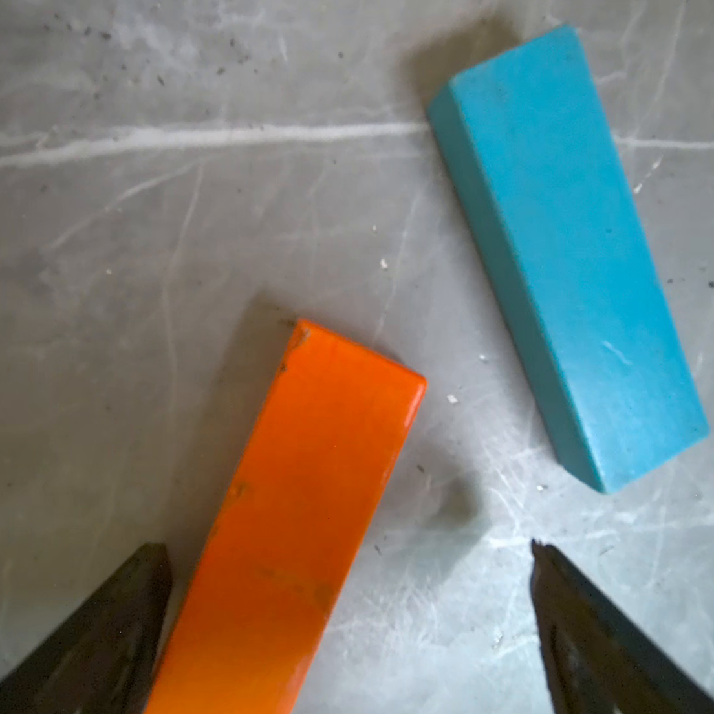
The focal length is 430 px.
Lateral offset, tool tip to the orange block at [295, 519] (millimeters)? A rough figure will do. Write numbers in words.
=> Nine millimetres left
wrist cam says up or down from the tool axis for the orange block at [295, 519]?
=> Up
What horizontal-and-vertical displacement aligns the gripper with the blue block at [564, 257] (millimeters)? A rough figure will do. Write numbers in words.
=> Forty-seven millimetres right / fifty-eight millimetres up
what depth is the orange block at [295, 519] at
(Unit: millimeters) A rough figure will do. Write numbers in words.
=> Eighty-six millimetres
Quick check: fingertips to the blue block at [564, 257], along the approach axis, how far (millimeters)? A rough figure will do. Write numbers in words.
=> Twenty-five millimetres
